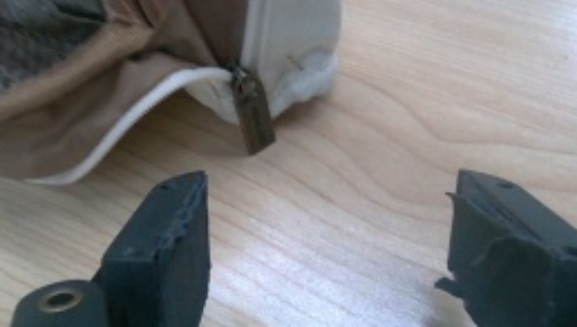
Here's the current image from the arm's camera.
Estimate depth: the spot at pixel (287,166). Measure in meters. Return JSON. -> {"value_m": 0.146}
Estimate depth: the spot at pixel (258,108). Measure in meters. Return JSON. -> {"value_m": 0.136}
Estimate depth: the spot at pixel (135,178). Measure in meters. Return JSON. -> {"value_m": 0.151}
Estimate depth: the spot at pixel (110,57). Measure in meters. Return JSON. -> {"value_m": 0.112}
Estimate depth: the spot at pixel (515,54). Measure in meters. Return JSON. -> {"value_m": 0.163}
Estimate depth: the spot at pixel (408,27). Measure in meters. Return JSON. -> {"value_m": 0.177}
